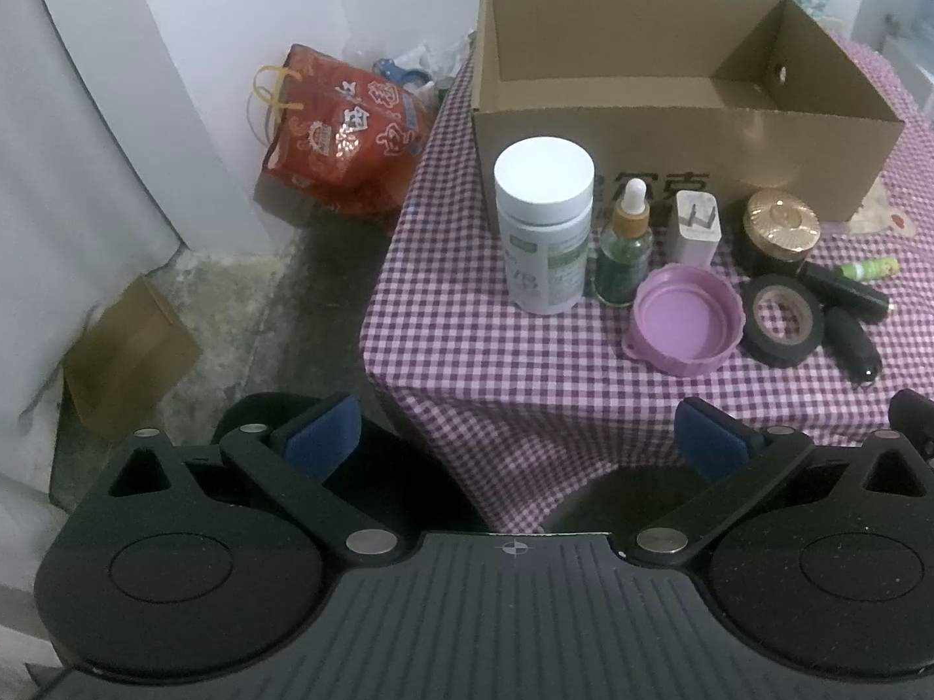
To fit around the dropper bottle located at [626, 241], the fingers should spread 0.029 meters.
Going straight from the dropper bottle located at [626, 241] to the cardboard box located at [720, 91] covers 0.277 meters.
Between the white bottle located at [542, 176] and the purple checked cloth located at [532, 407], the distance is 0.126 meters.
The width of the white bottle located at [542, 176] is 0.045 meters.
